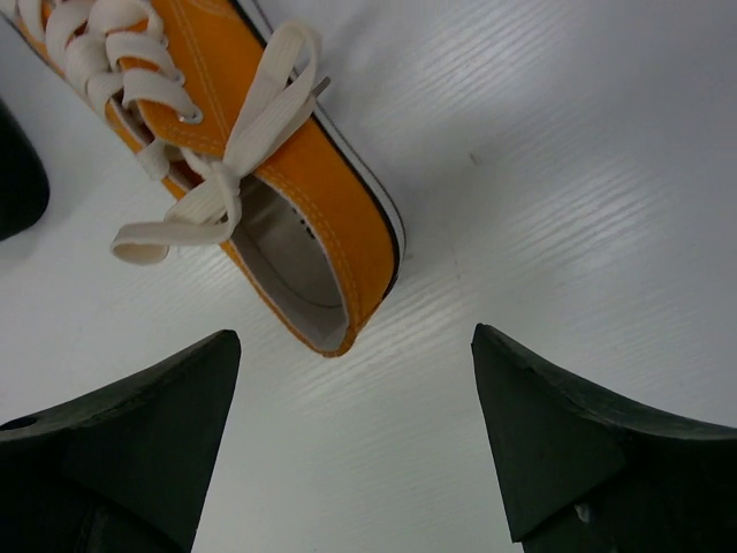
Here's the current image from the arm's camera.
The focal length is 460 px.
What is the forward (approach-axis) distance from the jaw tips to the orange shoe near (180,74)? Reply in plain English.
Along the tool axis, the orange shoe near (180,74) sits beyond the tool tip by 7.9cm.
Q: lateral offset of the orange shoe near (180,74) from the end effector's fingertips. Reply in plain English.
Compared with the fingertips, the orange shoe near (180,74) sits off to the side by 6.3cm left.
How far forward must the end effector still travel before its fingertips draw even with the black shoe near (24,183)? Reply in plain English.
The along-axis distance from the fingertips to the black shoe near (24,183) works out to 10.9cm.
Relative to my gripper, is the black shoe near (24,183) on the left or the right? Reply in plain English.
In the photo, the black shoe near (24,183) is found to the left of the gripper.
